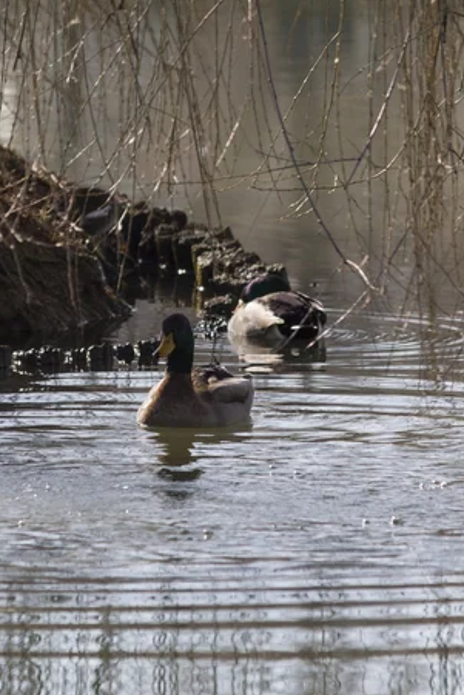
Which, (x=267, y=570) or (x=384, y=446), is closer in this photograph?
(x=267, y=570)

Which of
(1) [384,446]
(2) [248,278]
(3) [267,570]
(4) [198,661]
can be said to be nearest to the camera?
(4) [198,661]

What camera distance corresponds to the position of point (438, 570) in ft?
38.5

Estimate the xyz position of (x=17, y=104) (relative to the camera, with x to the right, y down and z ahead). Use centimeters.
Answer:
(-53, -60, 814)

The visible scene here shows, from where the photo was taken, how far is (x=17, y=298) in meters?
25.3

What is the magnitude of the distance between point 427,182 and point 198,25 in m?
1.29

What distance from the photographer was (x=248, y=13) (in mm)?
7935

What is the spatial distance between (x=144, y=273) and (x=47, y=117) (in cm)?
2304

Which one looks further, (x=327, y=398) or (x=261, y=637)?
(x=327, y=398)

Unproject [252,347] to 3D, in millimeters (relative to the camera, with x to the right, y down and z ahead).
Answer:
(148, 0, 24378)

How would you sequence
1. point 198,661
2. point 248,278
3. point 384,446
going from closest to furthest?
point 198,661
point 384,446
point 248,278

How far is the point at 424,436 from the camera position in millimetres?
16970

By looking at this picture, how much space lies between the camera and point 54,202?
27.0 ft

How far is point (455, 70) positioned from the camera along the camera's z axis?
7.92m

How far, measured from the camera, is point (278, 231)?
35800mm

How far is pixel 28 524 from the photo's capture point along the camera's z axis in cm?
1323

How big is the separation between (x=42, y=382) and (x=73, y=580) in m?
8.90

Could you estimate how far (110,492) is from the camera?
47.8 feet

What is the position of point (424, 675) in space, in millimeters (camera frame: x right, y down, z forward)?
(549, 935, 9384)

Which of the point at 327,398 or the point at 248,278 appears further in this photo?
the point at 248,278

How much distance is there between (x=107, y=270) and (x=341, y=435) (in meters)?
12.1

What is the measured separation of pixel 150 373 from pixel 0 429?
4.32 m

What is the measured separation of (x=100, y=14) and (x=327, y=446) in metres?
8.63
